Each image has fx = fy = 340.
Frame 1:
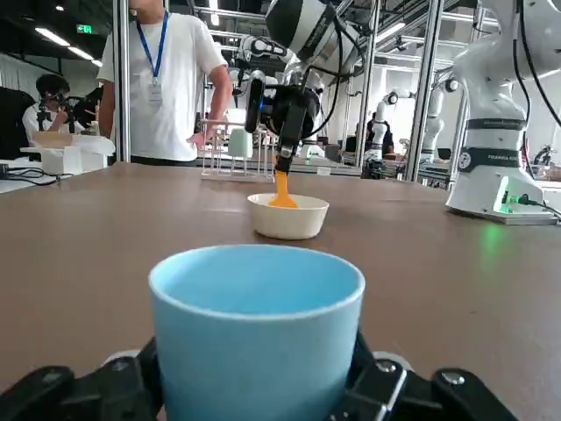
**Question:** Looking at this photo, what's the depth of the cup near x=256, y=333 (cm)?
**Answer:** 8.4

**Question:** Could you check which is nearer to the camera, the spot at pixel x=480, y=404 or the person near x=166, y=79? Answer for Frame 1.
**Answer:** spot at pixel x=480, y=404

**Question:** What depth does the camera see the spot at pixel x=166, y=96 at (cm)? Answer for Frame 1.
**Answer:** 147.3

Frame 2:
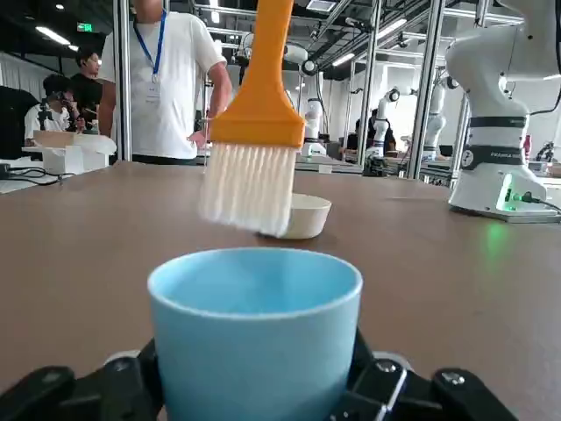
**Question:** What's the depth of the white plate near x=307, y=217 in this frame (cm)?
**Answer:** 44.6

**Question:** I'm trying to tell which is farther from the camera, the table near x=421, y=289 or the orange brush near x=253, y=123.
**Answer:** table

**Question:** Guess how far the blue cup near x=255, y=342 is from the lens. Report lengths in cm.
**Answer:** 8.7

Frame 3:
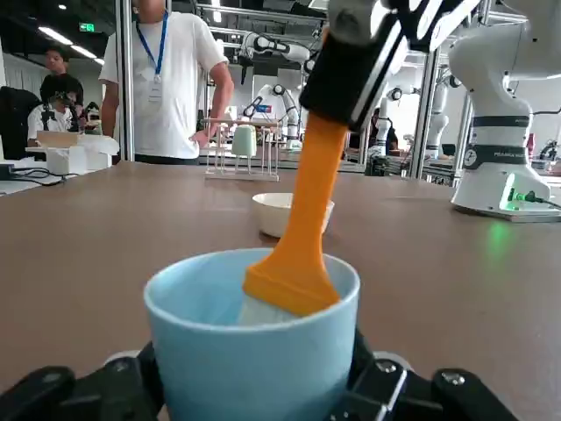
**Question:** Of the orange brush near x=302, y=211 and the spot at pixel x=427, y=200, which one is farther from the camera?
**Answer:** spot at pixel x=427, y=200

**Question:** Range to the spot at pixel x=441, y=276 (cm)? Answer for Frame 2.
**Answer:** 36.7

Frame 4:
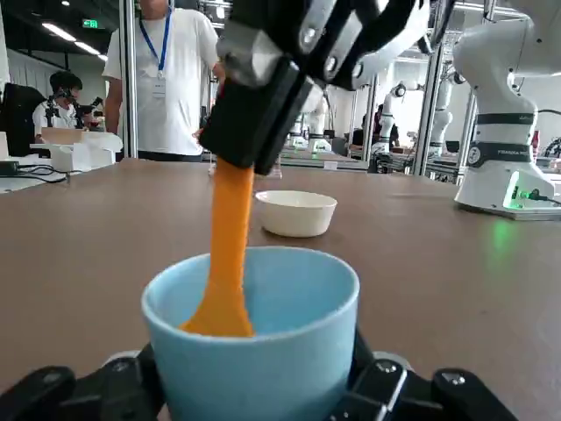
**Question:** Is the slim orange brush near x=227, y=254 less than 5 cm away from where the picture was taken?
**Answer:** No.

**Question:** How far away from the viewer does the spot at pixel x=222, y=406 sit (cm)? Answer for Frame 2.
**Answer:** 9.3

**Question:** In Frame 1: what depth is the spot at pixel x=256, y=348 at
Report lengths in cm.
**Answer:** 8.5

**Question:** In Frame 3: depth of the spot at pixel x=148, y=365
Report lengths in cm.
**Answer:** 10.9

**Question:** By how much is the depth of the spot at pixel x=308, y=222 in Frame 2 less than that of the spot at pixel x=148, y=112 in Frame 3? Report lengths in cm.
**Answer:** 103.1

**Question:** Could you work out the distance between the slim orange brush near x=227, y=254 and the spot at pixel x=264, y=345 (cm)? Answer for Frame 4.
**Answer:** 3.8

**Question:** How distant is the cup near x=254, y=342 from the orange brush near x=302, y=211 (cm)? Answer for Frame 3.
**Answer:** 5.2

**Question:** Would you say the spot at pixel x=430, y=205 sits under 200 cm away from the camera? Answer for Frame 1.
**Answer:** Yes.

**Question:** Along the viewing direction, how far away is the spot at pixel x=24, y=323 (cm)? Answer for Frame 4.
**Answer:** 23.2

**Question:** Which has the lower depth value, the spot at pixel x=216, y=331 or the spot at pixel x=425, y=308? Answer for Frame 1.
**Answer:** spot at pixel x=216, y=331

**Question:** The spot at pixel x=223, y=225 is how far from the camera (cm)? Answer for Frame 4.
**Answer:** 11.3

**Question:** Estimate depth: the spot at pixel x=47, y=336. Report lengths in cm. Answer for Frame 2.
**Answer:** 21.8

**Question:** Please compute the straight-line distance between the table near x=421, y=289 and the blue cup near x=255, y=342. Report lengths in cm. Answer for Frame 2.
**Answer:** 28.4

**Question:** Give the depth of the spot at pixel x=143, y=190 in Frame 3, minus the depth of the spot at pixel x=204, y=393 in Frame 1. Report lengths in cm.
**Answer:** 66.4

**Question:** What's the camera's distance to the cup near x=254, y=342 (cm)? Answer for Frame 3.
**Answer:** 8.2

